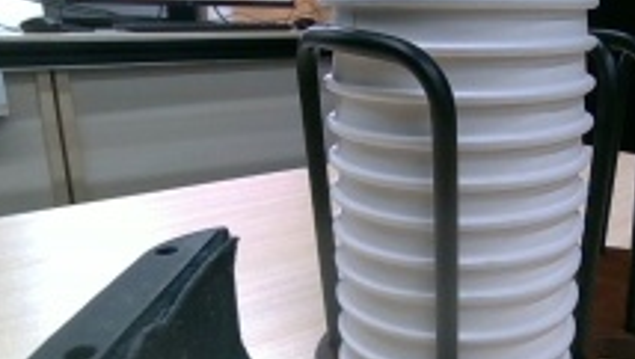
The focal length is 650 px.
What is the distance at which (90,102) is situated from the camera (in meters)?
1.492

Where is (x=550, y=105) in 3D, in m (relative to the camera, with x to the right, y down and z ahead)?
(0.066, -0.021, 0.178)

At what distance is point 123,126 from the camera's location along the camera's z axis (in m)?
1.537

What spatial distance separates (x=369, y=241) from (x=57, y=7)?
1.768 metres

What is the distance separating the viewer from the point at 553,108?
17.8 centimetres

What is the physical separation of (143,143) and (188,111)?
12.9 centimetres

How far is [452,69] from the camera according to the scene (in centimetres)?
17.3

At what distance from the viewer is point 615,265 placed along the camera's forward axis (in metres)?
0.314

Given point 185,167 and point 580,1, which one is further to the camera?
point 185,167

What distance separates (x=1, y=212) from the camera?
1.437 m

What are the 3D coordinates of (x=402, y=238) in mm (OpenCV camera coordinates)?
(26, 18, 191)

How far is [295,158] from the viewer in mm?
1788

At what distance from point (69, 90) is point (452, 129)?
142.4cm

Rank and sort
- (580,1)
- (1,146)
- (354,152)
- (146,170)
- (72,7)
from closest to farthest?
(580,1)
(354,152)
(1,146)
(146,170)
(72,7)

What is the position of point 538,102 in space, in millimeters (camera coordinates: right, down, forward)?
(62, -22, 175)

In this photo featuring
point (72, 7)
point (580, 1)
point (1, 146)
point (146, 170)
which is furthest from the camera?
point (72, 7)

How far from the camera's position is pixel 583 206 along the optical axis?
20.1 cm

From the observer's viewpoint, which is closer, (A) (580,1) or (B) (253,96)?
(A) (580,1)

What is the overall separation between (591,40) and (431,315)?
9.7cm

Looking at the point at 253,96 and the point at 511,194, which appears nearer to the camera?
the point at 511,194

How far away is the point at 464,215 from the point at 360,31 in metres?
0.059

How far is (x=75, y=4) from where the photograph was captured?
1760 millimetres

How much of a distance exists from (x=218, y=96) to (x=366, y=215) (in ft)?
4.861
